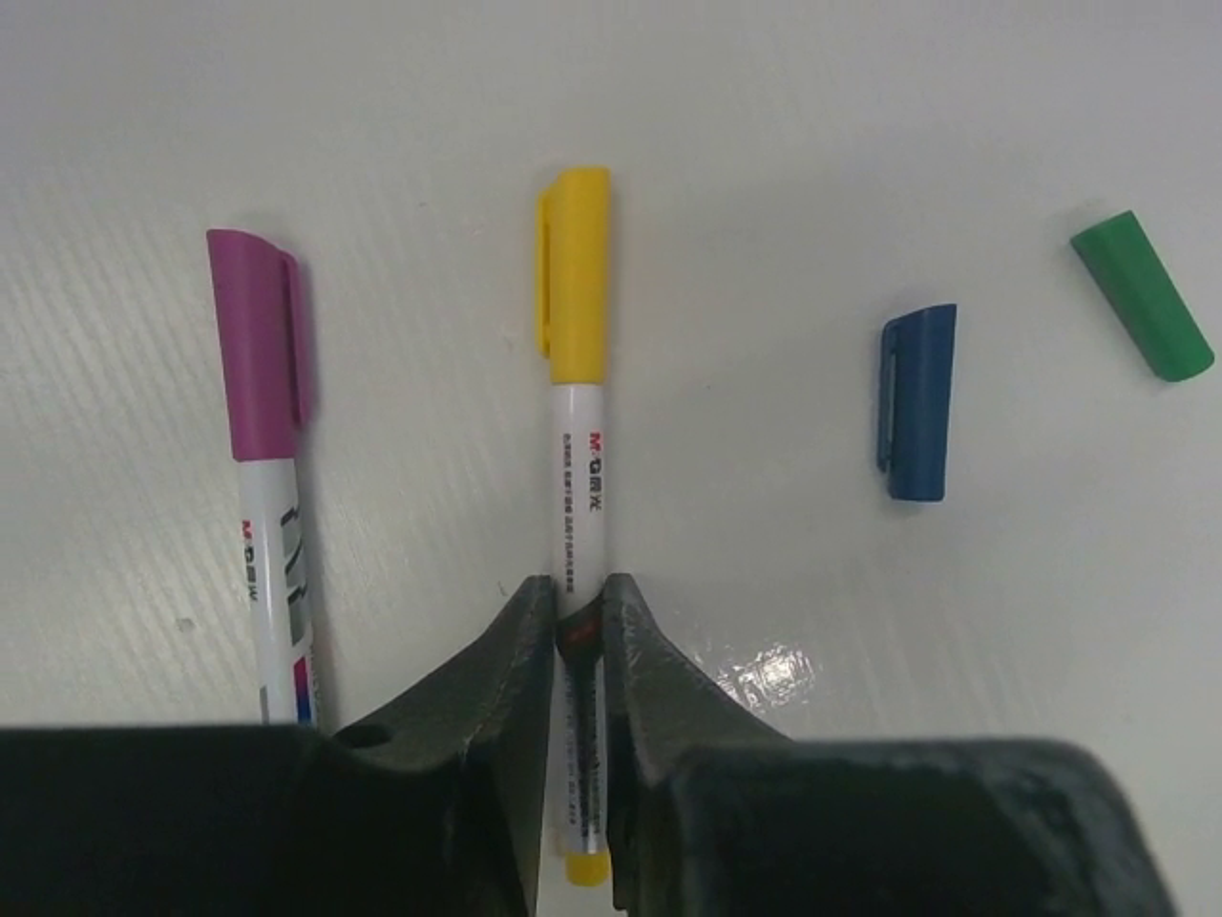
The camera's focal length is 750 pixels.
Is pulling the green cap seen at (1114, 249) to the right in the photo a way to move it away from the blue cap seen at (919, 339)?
yes
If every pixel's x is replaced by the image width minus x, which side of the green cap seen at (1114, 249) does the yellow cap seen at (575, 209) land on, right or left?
right
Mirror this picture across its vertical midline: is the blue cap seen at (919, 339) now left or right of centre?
left
